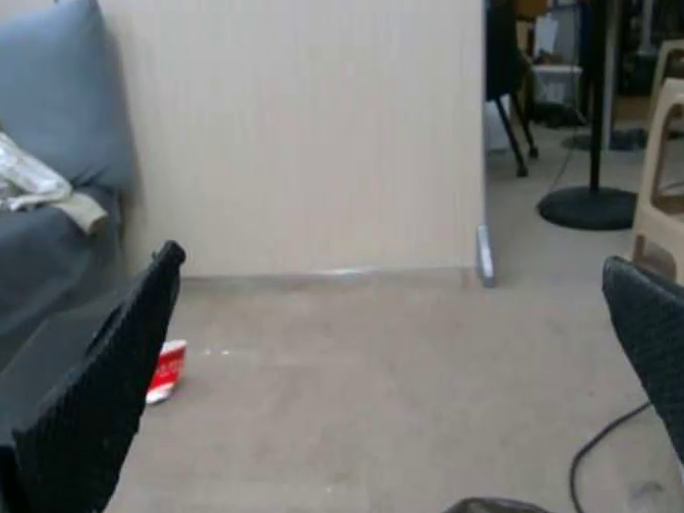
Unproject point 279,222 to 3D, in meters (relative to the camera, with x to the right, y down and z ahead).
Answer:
(-0.195, -0.079, 1.566)

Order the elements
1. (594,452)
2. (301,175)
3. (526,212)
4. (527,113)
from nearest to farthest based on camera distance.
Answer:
(594,452) → (301,175) → (526,212) → (527,113)

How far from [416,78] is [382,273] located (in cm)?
44.9

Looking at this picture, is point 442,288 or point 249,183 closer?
point 442,288

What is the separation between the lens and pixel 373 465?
2.788 ft

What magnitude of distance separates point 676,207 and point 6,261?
1.710m

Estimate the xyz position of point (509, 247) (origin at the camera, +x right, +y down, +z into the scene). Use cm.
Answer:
(55.8, -2.1, 163.0)

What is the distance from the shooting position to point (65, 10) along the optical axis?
139.1 cm

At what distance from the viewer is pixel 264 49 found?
1.459 metres

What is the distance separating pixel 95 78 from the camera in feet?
4.736

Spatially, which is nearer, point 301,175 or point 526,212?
point 301,175

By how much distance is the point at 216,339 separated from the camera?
4.220 ft

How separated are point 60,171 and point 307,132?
708 mm

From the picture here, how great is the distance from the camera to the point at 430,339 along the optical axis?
1.193 meters

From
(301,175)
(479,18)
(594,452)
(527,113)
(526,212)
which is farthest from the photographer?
(527,113)

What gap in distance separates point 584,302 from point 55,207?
4.628 ft

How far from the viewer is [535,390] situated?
0.986 metres

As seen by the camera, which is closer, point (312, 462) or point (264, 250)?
point (312, 462)

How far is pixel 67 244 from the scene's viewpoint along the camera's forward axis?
132.3cm

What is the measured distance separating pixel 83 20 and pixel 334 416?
1.108 metres

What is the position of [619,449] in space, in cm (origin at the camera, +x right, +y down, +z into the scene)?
(47.7, 24.8, 82.1)

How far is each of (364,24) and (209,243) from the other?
704 millimetres

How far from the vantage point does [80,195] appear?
4.576 ft
